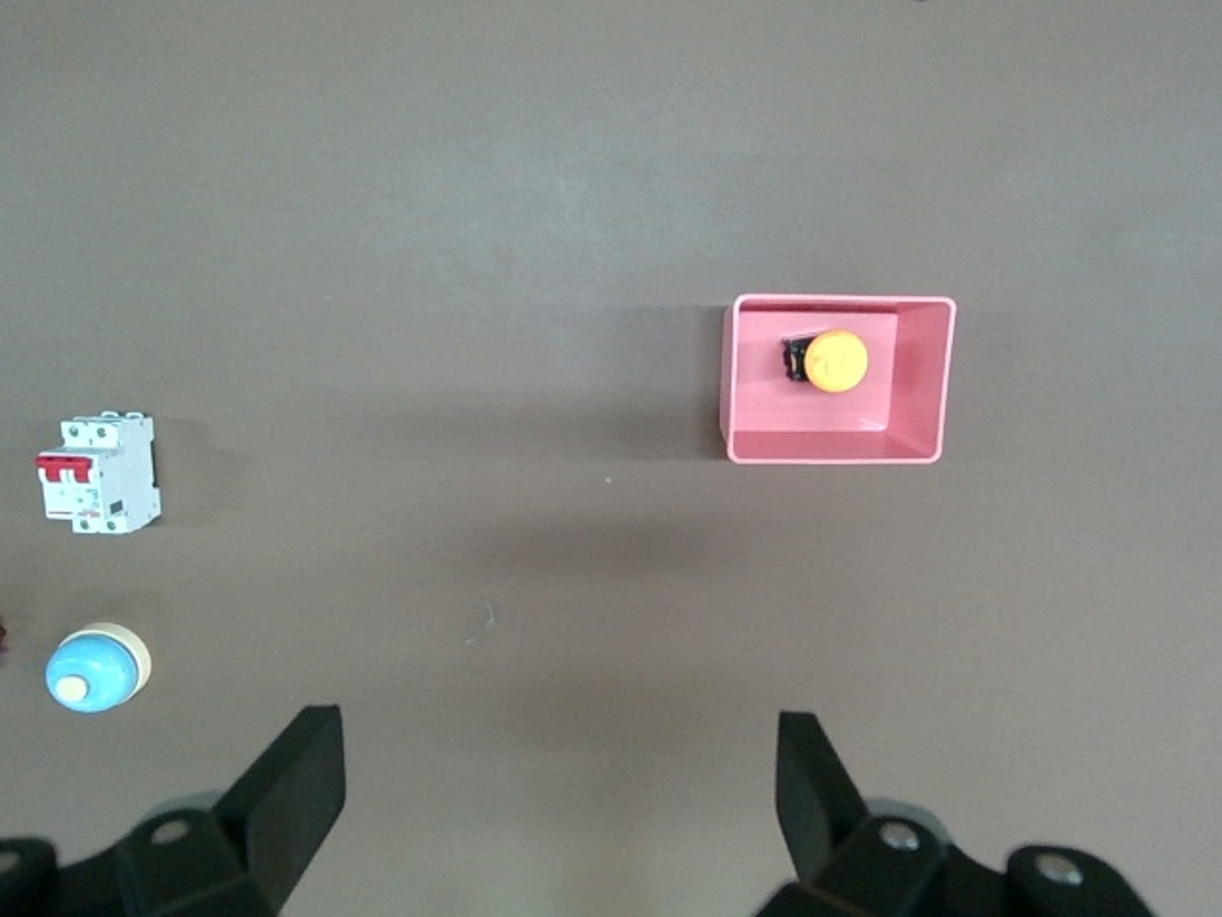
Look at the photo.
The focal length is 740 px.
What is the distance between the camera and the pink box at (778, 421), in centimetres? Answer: About 55.6 centimetres
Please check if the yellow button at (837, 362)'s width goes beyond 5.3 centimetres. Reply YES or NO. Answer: NO
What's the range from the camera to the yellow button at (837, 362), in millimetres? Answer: About 459 millimetres
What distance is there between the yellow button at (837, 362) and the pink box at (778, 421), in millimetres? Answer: About 104 millimetres
